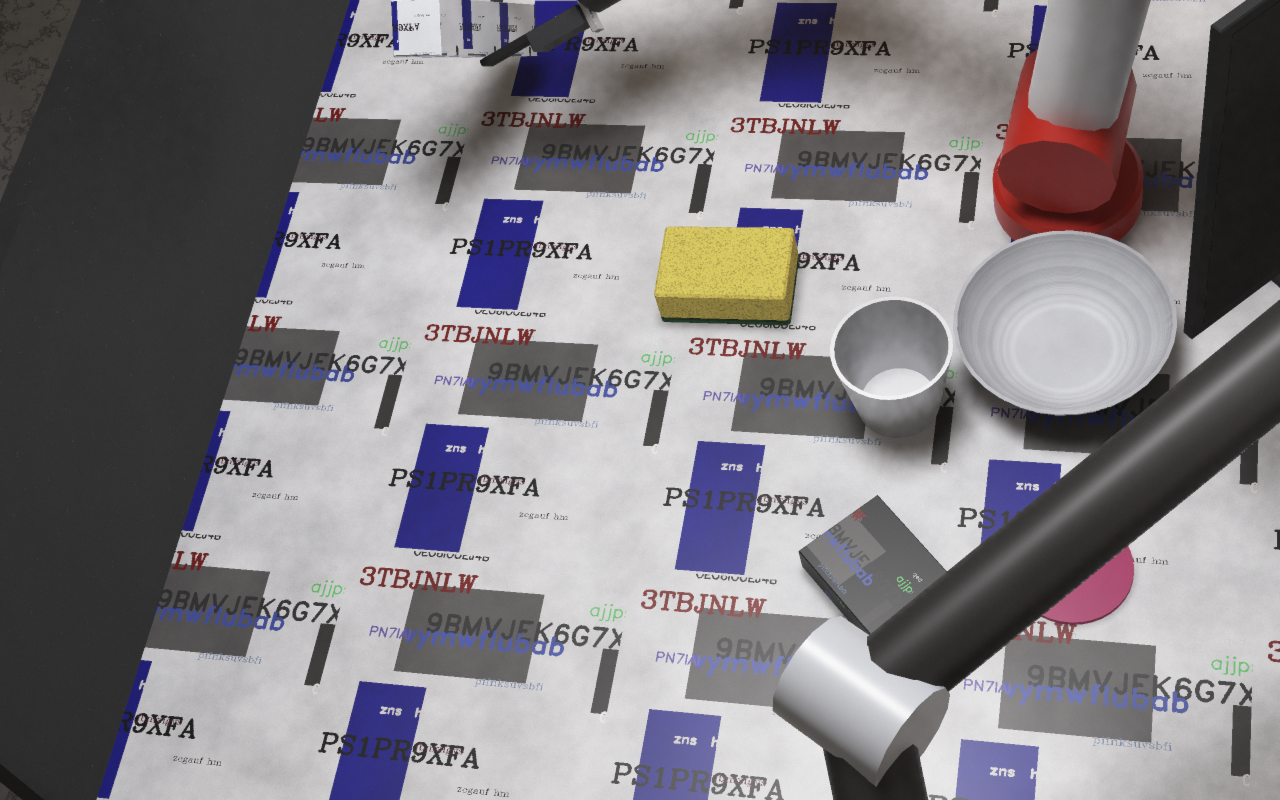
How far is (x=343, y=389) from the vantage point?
1.633m

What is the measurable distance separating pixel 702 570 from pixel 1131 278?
0.392 meters

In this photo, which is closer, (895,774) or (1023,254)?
(895,774)

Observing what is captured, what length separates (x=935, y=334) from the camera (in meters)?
1.490

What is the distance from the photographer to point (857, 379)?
5.012 ft

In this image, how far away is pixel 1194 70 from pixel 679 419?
1.687 feet

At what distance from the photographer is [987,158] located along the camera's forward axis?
1.637 meters

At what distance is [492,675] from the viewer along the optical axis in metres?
1.477

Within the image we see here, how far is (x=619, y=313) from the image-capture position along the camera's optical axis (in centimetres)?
162.3

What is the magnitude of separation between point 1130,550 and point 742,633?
282mm

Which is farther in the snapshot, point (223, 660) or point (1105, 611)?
point (223, 660)

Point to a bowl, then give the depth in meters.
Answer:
(1065, 322), 1.540 meters

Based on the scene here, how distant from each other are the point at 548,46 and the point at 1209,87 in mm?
612

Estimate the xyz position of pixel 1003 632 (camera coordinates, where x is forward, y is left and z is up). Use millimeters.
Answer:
(1129, -203, -130)

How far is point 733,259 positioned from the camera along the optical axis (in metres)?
1.582

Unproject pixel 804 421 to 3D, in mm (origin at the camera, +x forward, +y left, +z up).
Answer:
(1541, -125, -16)

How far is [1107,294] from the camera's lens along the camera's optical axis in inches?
60.52

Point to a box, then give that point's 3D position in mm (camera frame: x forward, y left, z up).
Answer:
[870,565], at (1439, -164, -118)

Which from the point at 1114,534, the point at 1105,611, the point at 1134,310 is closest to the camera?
the point at 1114,534
